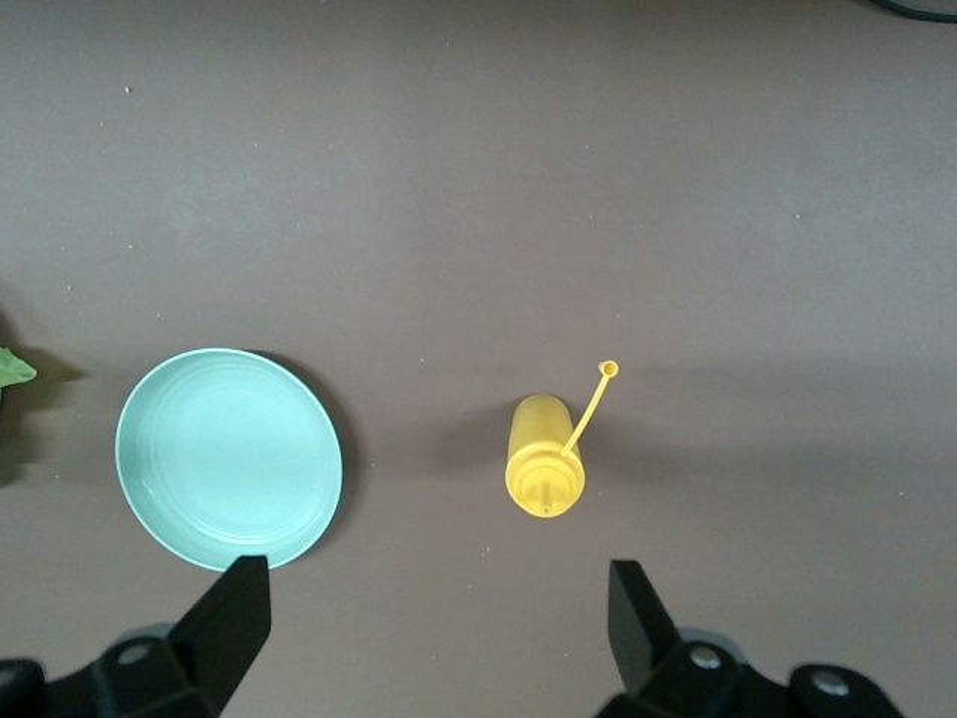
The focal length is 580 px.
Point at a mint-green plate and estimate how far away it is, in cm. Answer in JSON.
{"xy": [228, 448], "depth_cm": 50.6}
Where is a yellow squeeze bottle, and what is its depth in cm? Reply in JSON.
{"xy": [543, 471], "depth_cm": 33.9}
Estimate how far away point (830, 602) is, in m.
0.49
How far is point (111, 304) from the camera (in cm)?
49.9
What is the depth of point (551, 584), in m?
0.51
